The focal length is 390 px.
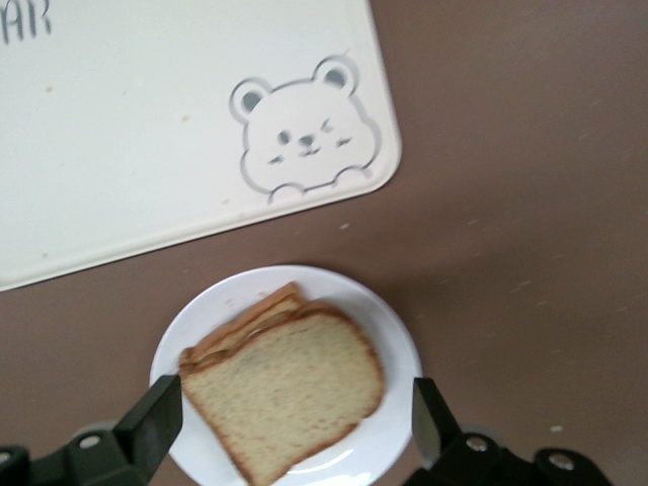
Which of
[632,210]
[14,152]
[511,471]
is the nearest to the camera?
[511,471]

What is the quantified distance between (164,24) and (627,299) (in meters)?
0.468

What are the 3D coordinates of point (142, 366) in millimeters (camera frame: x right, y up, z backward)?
(-167, -110, -353)

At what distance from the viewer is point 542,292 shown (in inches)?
14.05

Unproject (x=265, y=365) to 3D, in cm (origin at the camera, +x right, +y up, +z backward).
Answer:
(-4.7, -9.3, -30.3)

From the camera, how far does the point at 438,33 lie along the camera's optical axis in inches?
12.50

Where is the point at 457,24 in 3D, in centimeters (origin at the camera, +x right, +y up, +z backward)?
(10.7, 17.9, -31.7)

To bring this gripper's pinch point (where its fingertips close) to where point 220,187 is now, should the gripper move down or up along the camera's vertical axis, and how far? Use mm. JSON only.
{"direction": "up", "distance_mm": 107}

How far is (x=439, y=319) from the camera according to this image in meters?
0.358

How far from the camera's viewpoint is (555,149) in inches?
13.22

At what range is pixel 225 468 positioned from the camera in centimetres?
34.9

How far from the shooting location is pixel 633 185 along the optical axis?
343 millimetres

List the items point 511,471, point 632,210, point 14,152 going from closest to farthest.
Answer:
point 511,471
point 14,152
point 632,210

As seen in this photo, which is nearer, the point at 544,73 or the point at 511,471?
the point at 511,471

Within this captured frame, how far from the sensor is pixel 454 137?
332 millimetres

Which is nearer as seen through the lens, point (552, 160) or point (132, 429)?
point (132, 429)

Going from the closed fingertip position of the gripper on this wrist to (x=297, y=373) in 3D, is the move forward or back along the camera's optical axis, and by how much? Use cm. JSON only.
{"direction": "forward", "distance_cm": 13.6}

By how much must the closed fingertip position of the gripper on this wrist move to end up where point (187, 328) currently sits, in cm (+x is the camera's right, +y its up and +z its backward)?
(-10.1, -0.8, -15.2)

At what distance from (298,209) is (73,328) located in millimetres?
226

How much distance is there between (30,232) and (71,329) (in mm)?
90

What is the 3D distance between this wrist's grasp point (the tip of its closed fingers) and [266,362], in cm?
14.8

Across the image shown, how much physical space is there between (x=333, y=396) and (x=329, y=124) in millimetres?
217

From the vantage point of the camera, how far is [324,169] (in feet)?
1.077

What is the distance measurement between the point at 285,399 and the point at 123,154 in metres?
0.237

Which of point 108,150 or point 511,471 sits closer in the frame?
point 511,471

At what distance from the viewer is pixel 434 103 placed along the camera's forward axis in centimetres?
32.6

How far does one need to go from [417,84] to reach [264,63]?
0.126 m
